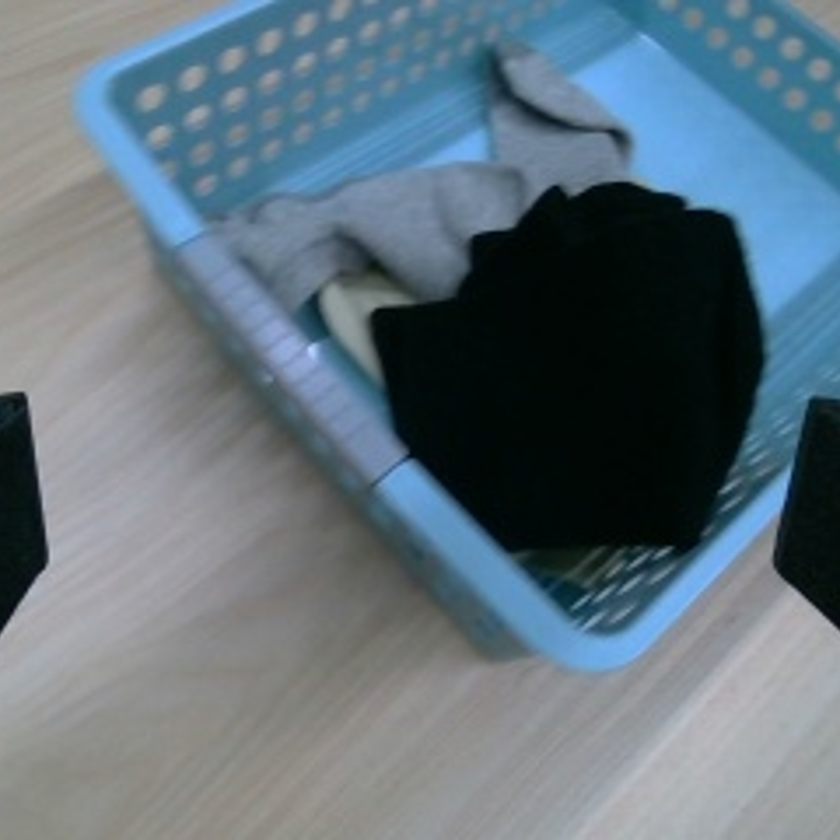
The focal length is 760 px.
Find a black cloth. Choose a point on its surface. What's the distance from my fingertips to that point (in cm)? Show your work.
Where the fingertips would meet: at (424, 433), depth: about 11.2 cm
Black cloth: at (572, 376), depth: about 21.3 cm
Forward = object depth - fingertip depth = 21.3 - 11.2 = 10.1 cm
Right of the fingertips: about 5.0 cm
Down from the fingertips: about -1.4 cm
Distance = sqrt(forward^2 + right^2 + down^2) = sqrt(10.1^2 + 5.0^2 + (-1.4)^2) = 11.4 cm
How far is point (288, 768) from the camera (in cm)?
22.5
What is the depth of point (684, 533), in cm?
19.9
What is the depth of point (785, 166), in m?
0.343
